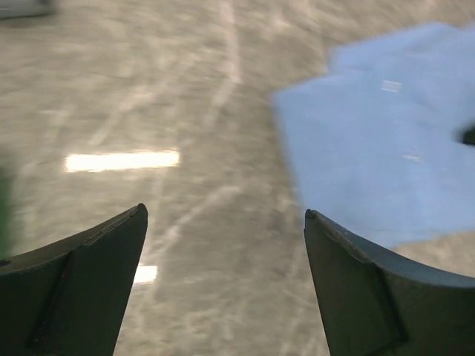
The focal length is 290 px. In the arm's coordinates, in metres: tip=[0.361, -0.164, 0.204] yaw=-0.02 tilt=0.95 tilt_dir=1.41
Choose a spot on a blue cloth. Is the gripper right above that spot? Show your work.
Blue cloth: at (378, 162)
Spot straight below the gripper: (200, 203)
Gap right in the image ≈ 0.199 m
Gap up in the image ≈ 0.049 m
Image right, in the arm's axes = (cos(yaw), sin(yaw)) = (cos(-0.02), sin(-0.02)) = (1.000, -0.020)
Image up, in the arm's axes = (-sin(yaw), cos(yaw)) = (0.020, 1.000)
Move = gap right × image right + gap up × image up = 0.199 × (1.000, -0.020) + 0.049 × (0.020, 1.000) = (0.200, 0.045) m
Goal = tip + move = (0.361, -0.164) + (0.200, 0.045) = (0.561, -0.119) m
Distance to move = √(0.200² + 0.045²) = 0.205 m
Lined up (within 0.02 m)? 0.205 ≥ 0.02, so no
